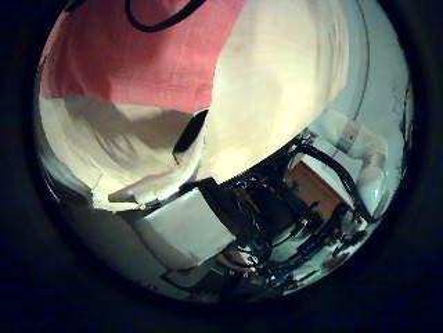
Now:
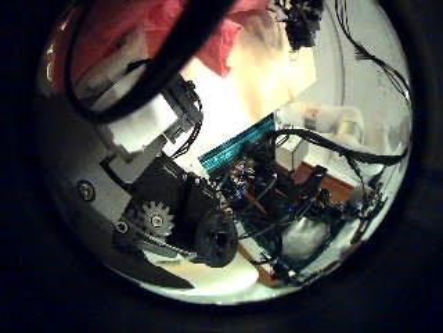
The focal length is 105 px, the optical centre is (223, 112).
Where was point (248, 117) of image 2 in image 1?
[290, 133]
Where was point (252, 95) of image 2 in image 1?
[306, 98]
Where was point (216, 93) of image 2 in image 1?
[261, 90]
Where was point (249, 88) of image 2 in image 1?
[307, 86]
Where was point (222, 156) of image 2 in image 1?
hidden
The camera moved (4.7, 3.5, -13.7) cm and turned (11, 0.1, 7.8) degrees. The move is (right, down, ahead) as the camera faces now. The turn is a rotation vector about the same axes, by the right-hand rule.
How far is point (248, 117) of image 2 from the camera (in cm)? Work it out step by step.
In image 1: (290, 133)
Lens distortion: too large to triangulate
Depth ≈ 28.2 cm
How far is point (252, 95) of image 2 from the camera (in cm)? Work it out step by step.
In image 1: (306, 98)
Lens distortion: too large to triangulate
Depth ≈ 27.4 cm
